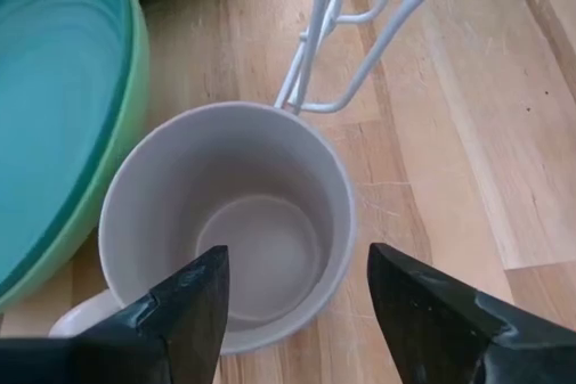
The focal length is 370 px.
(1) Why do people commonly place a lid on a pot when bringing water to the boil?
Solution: A lid retains heat, so the water boils sooner.
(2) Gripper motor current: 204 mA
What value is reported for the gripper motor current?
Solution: 204 mA
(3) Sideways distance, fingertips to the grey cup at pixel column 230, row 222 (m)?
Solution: Left by 0.032 meters.
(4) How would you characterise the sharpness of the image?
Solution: The image is somewhat soft, with limited fine detail.
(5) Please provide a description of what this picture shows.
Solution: An empty pale mug rests on a wooden surface beside stacked green and teal dishware and a white wire object, with two dark gripper fingers in the foreground.
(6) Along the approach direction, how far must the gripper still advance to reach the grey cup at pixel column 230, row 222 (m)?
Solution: Approx. 0.130 meters.
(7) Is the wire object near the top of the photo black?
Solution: No, the wire object is white.
